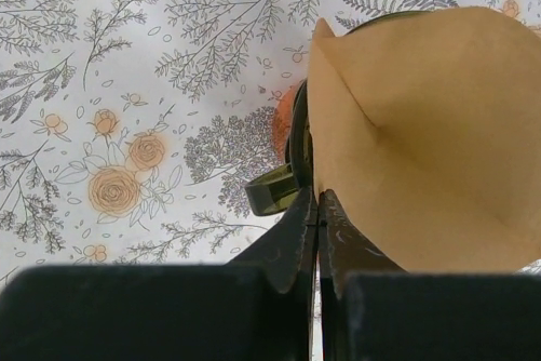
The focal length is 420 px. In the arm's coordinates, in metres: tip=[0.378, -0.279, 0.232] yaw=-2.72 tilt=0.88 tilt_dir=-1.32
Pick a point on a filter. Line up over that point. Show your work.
Filter: pixel (450, 138)
Going straight down, the gripper lands at: (266, 162)
Gap right in the image ≈ 0.068 m
Gap up in the image ≈ 0.021 m
Image right, in the arm's axes = (cos(yaw), sin(yaw)) = (cos(-2.72), sin(-2.72)) = (-0.912, -0.409)
Image up, in the arm's axes = (-sin(yaw), cos(yaw)) = (0.409, -0.912)
Move = gap right × image right + gap up × image up = 0.068 × (-0.912, -0.409) + 0.021 × (0.409, -0.912) = (-0.053, -0.047) m
Target = tip + move = (0.378, -0.279) + (-0.053, -0.047) = (0.325, -0.326) m
Distance to move = √((-0.053)² + (-0.047)²) = 0.071 m
Lined up already (within 0.02 m)? 0.071 ≥ 0.02, so no
